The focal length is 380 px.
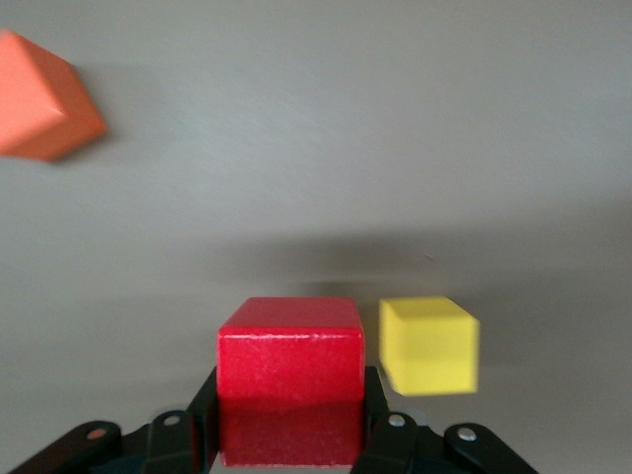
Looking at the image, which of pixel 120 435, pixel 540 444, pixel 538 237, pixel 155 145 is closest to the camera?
pixel 120 435

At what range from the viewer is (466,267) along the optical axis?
0.28 m

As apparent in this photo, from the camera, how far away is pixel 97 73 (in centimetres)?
24.7

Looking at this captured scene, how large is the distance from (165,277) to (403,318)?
0.546 ft

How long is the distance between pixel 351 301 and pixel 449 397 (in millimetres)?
177

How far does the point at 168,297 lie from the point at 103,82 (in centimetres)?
15.0

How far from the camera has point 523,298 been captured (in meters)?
0.28

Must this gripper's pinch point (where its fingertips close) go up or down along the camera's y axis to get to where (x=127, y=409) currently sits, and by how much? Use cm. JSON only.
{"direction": "down", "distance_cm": 6.4}

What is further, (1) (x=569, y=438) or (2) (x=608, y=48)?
(1) (x=569, y=438)

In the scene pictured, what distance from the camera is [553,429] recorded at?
30.3 centimetres

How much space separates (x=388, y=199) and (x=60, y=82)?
0.22 meters

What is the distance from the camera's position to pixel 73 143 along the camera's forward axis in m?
0.24

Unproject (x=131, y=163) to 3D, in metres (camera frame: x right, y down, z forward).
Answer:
(-0.126, -0.053, 0.257)

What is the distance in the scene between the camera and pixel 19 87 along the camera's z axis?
0.21m

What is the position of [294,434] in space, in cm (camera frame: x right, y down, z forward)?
(-0.8, 6.6, 13.0)

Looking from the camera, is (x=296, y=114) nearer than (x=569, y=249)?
Yes

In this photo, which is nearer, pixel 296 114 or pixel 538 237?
pixel 296 114

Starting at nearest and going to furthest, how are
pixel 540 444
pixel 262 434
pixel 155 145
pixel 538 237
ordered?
pixel 262 434 → pixel 155 145 → pixel 538 237 → pixel 540 444

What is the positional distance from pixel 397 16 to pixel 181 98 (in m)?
0.15

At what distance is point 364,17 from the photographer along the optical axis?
0.817ft

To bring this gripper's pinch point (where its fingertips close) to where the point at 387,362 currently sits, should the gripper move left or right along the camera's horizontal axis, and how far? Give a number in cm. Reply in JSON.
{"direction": "right", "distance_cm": 5.8}

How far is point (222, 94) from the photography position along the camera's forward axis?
0.25 metres

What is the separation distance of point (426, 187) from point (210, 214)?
151 mm

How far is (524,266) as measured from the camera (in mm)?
281

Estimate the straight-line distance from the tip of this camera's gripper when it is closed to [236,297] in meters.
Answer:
0.12

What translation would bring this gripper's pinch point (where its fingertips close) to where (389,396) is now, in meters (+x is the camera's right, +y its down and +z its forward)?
(0.064, 0.057, 0.128)

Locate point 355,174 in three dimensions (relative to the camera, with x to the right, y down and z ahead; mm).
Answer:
(25, -46, 265)
